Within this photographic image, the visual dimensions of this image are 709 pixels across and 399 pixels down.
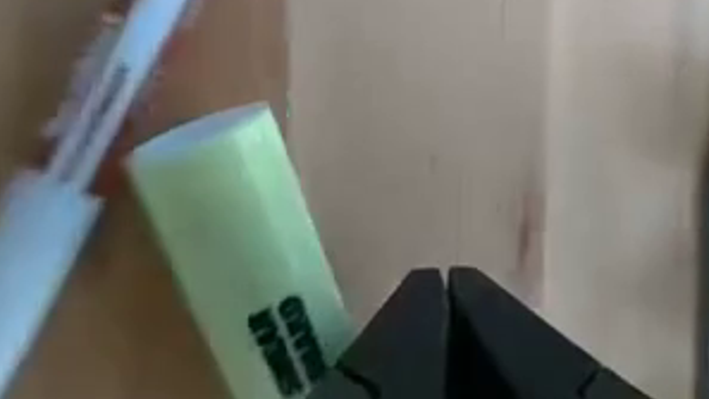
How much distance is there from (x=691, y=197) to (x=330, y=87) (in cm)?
7.2

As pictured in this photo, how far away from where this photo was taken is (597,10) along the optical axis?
0.12 m

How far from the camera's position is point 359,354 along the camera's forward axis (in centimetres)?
7.7

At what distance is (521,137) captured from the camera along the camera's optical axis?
121 mm

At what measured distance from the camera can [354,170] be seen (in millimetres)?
110

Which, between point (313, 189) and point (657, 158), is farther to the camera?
point (657, 158)

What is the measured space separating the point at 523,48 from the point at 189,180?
0.06 m

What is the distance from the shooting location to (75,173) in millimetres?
88

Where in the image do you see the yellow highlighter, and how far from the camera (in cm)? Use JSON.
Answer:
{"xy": [249, 302], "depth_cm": 9.1}

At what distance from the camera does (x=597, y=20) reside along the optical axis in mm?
123

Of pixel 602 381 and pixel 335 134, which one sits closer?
pixel 602 381

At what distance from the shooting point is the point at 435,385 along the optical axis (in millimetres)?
71

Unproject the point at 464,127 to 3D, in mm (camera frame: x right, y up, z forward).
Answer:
(17, 11, 116)

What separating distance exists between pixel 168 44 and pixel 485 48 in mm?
49

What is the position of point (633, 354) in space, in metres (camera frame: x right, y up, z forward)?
(0.050, -0.028, 0.137)

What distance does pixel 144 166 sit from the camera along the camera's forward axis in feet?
0.29

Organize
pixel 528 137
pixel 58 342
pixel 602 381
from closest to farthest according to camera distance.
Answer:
pixel 602 381
pixel 58 342
pixel 528 137
